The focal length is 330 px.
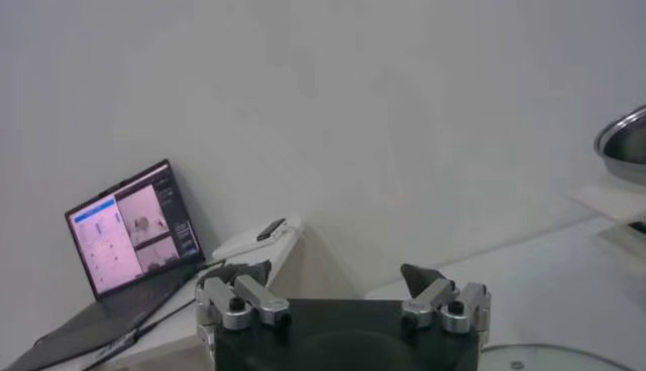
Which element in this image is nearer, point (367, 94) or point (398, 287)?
point (367, 94)

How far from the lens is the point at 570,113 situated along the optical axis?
0.58 metres

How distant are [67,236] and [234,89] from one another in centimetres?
62.6

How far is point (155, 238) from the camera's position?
77.2cm

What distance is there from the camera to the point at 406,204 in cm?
67.2

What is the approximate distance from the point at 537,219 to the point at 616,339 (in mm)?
277

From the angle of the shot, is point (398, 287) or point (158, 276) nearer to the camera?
point (398, 287)

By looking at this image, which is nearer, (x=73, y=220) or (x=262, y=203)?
(x=262, y=203)

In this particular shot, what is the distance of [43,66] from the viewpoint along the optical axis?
0.76 meters

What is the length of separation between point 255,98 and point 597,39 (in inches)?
24.01

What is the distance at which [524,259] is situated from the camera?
58.4 centimetres

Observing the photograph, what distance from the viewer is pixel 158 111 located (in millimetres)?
733

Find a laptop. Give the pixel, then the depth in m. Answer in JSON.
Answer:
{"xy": [131, 237], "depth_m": 0.791}

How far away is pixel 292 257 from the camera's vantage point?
75.7 cm

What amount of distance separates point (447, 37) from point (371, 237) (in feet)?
1.34

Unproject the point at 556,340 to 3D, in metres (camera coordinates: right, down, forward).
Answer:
(0.296, 0.195, 0.419)

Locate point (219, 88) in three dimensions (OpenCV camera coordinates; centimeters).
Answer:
(-22.0, -20.6, 69.2)

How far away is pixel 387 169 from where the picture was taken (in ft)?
2.18
